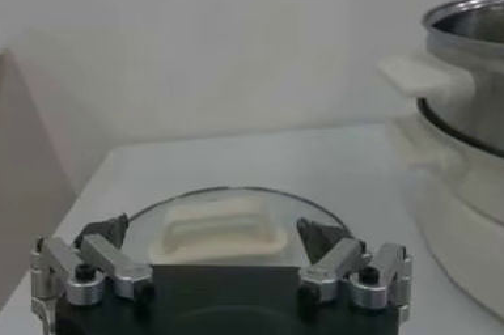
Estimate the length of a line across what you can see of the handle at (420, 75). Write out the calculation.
Actual span: about 6.3 cm
Opposite edges: (381, 74), (471, 78)
Span in pixels = sqrt((471 - 381)^2 + (78 - 74)^2) = 90 px
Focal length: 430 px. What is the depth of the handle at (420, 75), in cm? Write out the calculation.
Distance from the camera = focal length * actual span / span in pixels = 430 * 6.3 / 90 = 30.1 cm
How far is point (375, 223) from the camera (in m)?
0.47
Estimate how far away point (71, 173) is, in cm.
81.0
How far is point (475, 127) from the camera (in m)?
0.30
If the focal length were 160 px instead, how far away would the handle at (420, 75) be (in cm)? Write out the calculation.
Distance from the camera = focal length * actual span / span in pixels = 160 * 6.3 / 90 = 11.2 cm
